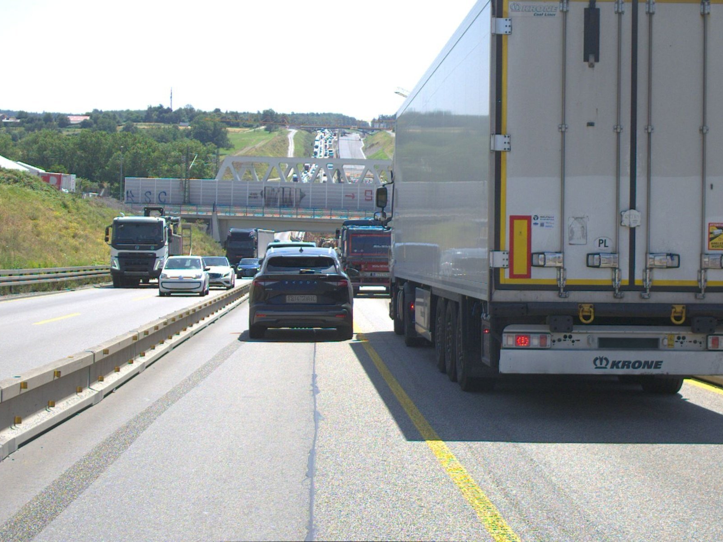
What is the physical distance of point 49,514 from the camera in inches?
348

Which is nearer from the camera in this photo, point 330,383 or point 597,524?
point 597,524

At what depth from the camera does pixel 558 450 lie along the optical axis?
1208 cm

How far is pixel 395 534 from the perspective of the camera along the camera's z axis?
27.2 feet

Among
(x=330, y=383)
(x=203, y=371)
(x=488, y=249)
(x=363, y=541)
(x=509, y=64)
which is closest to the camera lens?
(x=363, y=541)

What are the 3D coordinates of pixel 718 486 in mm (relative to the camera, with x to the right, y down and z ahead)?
(2357, 1414, 10279)

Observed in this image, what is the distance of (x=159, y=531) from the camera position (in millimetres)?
8375

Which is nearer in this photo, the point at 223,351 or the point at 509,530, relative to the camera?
the point at 509,530

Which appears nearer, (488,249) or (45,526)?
(45,526)

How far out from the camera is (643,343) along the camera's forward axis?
13721 mm

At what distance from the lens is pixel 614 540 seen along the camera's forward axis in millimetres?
8325

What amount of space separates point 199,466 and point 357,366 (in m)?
9.57

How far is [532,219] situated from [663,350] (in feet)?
5.49

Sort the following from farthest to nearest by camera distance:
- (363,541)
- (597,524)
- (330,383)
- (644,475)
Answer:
1. (330,383)
2. (644,475)
3. (597,524)
4. (363,541)

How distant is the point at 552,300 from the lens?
13.5 metres

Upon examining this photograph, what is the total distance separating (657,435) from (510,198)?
93.3 inches

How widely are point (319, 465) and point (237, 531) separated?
8.51 ft

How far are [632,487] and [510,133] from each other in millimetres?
4164

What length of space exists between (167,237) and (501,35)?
5618 centimetres

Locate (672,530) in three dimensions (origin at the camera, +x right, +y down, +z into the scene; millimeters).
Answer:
(1716, 1426, 8596)

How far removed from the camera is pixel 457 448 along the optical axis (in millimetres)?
11895

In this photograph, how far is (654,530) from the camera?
8.59 m

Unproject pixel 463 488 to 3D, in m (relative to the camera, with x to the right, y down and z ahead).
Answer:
(0.65, 1.38, 9.92)
